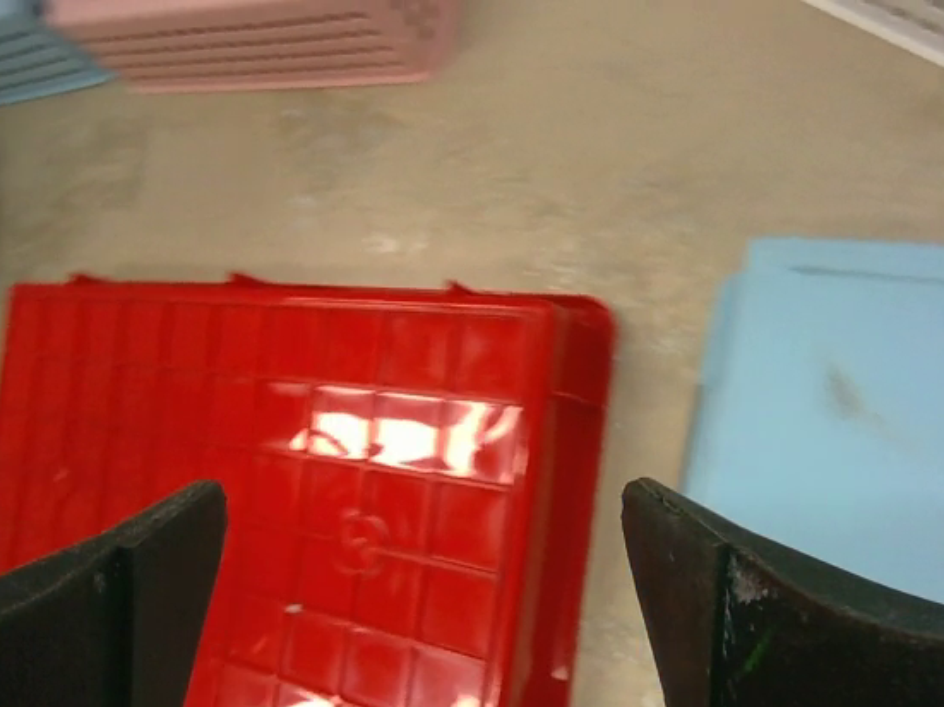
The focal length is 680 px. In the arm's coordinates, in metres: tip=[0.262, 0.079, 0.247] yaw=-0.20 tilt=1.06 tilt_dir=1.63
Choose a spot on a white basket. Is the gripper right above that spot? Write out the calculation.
White basket: at (924, 26)
Where the gripper would land: (616, 492)
Offset right in the picture ≈ 0.154 m
Offset up in the picture ≈ 0.219 m
Picture right, in the arm's axes = (cos(yaw), sin(yaw)) = (cos(-0.20), sin(-0.20)) = (0.980, -0.199)
Picture up, in the arm's axes = (-sin(yaw), cos(yaw)) = (0.199, 0.980)
Move = offset right × picture right + offset up × picture up = 0.154 × (0.980, -0.199) + 0.219 × (0.199, 0.980) = (0.195, 0.184) m
Goal = tip + move = (0.262, 0.079) + (0.195, 0.184) = (0.457, 0.263) m
Length of the move = √(0.195² + 0.184²) = 0.268 m
Lined up (within 0.02 m)? 0.268 ≥ 0.02, so no
